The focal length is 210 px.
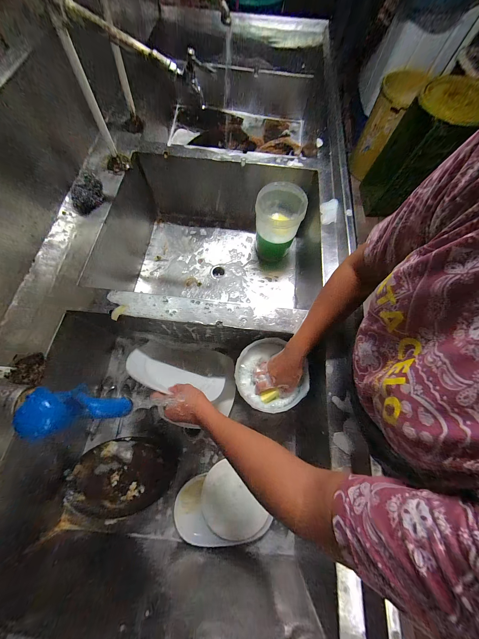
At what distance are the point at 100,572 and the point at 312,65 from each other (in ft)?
6.42

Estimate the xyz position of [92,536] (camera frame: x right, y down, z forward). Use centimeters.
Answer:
(-36.0, 53.1, 51.5)

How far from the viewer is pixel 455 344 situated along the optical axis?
0.18 metres

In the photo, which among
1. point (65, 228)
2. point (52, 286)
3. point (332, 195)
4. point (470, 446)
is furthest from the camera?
point (332, 195)

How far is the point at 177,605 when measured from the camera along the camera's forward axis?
374 mm

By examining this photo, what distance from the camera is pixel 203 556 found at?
19.49 inches

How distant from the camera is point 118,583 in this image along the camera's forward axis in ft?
1.34

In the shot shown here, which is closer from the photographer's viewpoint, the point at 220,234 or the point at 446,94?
the point at 220,234

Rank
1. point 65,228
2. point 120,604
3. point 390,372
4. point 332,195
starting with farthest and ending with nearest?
point 332,195 → point 65,228 → point 120,604 → point 390,372

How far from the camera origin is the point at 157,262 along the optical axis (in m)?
0.85

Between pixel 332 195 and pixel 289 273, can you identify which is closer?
pixel 332 195

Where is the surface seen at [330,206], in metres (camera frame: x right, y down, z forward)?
(0.269, -0.335, 0.625)

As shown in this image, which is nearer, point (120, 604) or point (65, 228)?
point (120, 604)

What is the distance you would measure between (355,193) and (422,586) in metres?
2.41

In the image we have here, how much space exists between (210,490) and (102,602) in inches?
9.98

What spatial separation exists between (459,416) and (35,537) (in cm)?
83.2

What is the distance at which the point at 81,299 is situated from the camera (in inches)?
19.71

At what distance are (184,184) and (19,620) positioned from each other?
3.563 ft

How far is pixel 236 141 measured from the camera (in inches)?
38.65

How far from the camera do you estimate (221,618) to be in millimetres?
362

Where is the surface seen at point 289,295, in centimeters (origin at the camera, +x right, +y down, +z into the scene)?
(19.2, -9.3, 80.9)

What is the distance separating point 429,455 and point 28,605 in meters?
0.66

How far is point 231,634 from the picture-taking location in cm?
33.7
